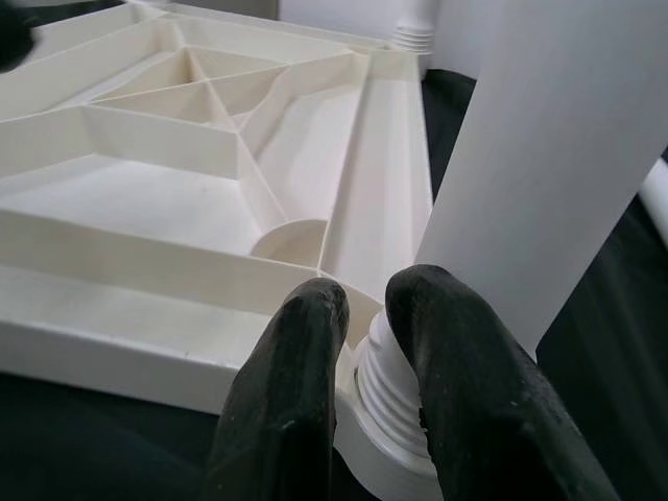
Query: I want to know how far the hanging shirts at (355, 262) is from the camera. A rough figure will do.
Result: I don't see any hanging shirts in this image.
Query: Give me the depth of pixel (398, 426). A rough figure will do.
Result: Close to 103 millimetres.
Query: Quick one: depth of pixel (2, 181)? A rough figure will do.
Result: 187 millimetres, roughly.
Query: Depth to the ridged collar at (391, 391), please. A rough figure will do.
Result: Maybe 103 millimetres.
